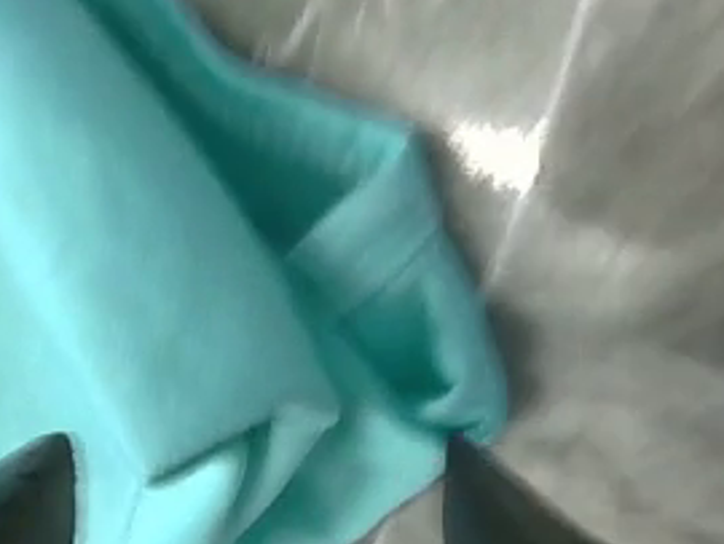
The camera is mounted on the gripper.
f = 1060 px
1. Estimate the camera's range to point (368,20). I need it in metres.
roughly 0.174 m
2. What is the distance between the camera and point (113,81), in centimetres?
roughly 18.2 cm
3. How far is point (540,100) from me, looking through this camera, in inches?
roughly 6.3 in
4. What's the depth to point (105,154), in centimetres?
roughly 17.5 cm
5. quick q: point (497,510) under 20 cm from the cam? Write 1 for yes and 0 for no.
1
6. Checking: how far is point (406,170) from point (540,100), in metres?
roughly 0.025 m
